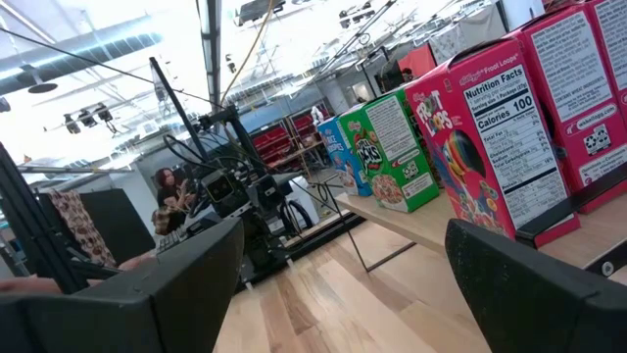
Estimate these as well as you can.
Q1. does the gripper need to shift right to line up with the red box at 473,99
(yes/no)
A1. Yes.

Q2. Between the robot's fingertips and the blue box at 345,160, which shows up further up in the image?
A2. The blue box at 345,160 is further up in the image.

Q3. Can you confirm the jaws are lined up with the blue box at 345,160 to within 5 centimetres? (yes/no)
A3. No.

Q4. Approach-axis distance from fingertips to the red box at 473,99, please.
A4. The red box at 473,99: 0.085 metres.

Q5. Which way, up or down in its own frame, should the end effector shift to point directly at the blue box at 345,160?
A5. The gripper should go down.

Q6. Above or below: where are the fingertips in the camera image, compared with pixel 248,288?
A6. The fingertips appear above pixel 248,288 in the camera image.

